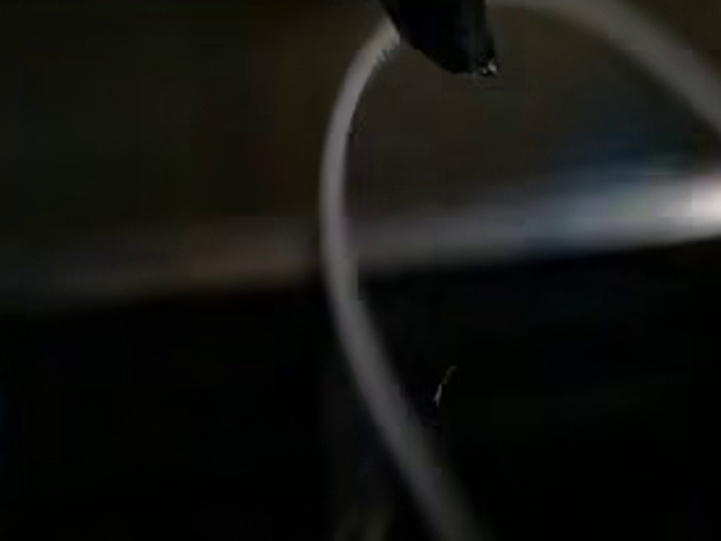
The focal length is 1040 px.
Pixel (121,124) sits 51 centimetres from the camera.
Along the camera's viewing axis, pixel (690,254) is 51 centimetres out.
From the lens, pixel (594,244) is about 50 centimetres away.
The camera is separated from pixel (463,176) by 50 centimetres.
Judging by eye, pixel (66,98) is 51 centimetres from the camera.
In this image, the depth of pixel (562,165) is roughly 49 centimetres.
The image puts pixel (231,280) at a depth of 49 centimetres.
